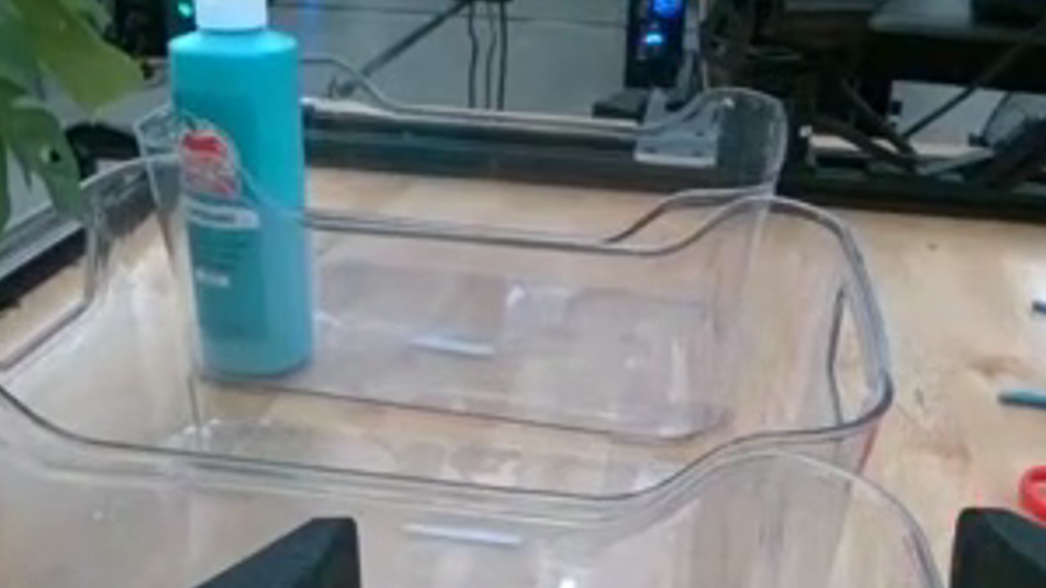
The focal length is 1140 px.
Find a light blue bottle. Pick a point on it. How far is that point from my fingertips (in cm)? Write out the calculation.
Where the fingertips would meet: at (649, 549), depth ≈ 11.0 cm
Light blue bottle: at (236, 64), depth ≈ 42.1 cm
Forward = object depth - fingertip depth = 42.1 - 11.0 = 31.1 cm
Right of the fingertips ≈ -12.5 cm
Down from the fingertips ≈ -12.6 cm
Distance = sqrt(forward^2 + right^2 + down^2) = sqrt(31.1^2 + (-12.5)^2 + (-12.6)^2) = 35.8 cm
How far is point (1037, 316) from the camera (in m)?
0.581
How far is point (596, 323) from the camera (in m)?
0.482
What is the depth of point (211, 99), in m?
0.425
